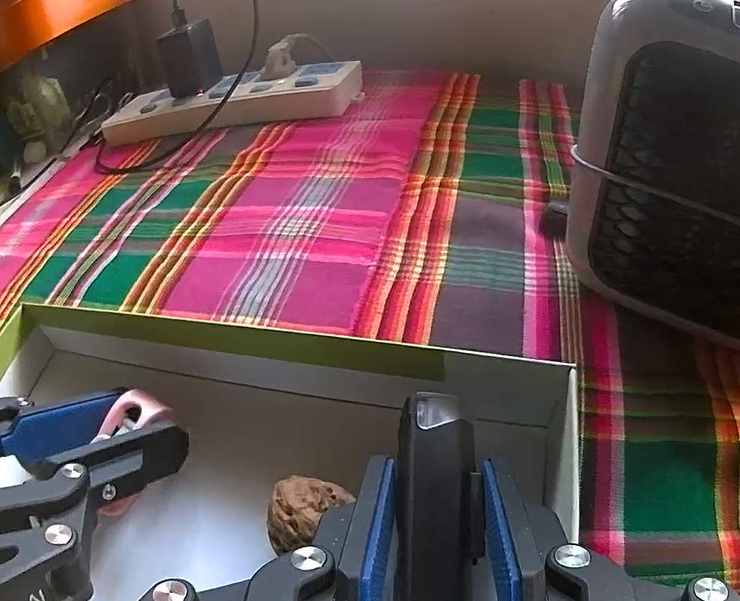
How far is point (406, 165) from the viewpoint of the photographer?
274 millimetres

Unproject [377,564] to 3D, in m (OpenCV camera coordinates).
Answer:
(0.000, 0.051, 0.079)

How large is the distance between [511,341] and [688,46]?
0.414 ft

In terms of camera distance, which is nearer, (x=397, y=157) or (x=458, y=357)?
(x=458, y=357)

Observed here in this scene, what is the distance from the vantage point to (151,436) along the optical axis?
131mm

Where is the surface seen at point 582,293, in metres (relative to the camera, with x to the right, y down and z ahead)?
(0.091, -0.005, 0.183)

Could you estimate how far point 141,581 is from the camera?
12.0 centimetres

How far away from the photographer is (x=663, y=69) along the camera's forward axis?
0.349 feet

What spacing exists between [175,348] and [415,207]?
0.140 m

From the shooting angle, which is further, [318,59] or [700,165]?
[318,59]

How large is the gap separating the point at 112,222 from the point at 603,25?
30.4cm

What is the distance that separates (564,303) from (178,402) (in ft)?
0.535

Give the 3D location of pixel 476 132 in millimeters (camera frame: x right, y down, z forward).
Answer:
(70, -119, 301)

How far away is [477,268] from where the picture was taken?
20.2 centimetres

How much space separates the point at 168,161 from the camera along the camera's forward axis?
33.5 centimetres

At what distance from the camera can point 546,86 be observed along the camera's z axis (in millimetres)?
367

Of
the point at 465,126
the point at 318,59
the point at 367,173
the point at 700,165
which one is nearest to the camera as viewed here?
the point at 700,165

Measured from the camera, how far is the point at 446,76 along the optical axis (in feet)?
1.289

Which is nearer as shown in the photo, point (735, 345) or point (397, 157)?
point (735, 345)

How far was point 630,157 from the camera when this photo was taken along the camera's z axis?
0.425ft

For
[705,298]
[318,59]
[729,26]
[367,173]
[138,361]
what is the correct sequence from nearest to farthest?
[729,26] < [705,298] < [138,361] < [367,173] < [318,59]

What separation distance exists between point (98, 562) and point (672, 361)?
234 mm

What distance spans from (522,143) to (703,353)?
187 mm
